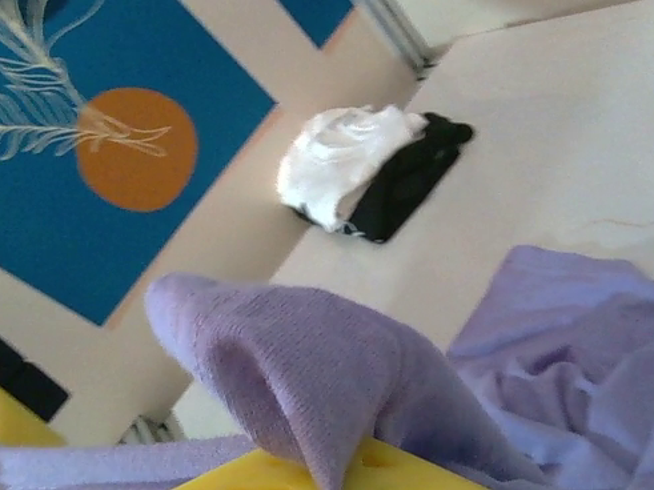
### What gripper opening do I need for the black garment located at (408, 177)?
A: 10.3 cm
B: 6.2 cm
B

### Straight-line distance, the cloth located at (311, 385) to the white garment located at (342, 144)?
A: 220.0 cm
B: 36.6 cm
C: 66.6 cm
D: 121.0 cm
C

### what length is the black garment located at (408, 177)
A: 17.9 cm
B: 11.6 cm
A

